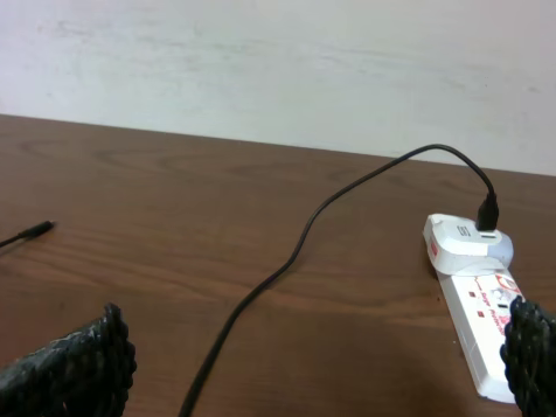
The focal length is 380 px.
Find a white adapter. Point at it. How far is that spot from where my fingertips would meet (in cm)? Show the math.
Where the fingertips would meet: at (311, 347), depth ≈ 9.5 cm
White adapter: at (470, 252), depth ≈ 32.4 cm
Ahead = object depth − fingertip depth = 32.4 − 9.5 = 22.9 cm
Right of the fingertips ≈ 13.6 cm
Down from the fingertips ≈ 0.3 cm
Straight-line distance = √(ahead² + right² + down²) = √(22.9² + 13.6² + 0.3²) = 26.6 cm
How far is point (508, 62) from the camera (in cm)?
53.5
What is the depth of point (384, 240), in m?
0.416
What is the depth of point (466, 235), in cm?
33.6
